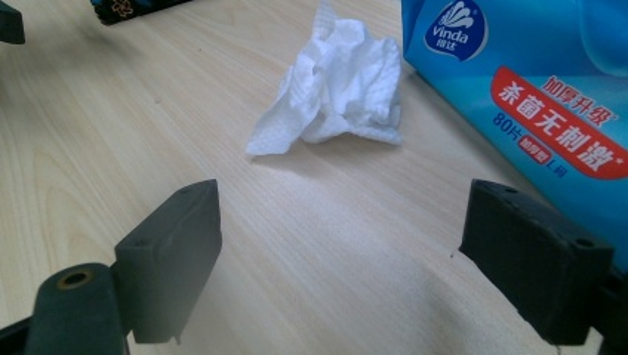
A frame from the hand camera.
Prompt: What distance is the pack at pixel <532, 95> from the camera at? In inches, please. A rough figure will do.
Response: 5 in

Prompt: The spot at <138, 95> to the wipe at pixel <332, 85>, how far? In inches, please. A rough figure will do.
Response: 6 in

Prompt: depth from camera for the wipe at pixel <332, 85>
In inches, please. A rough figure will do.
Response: 6 in

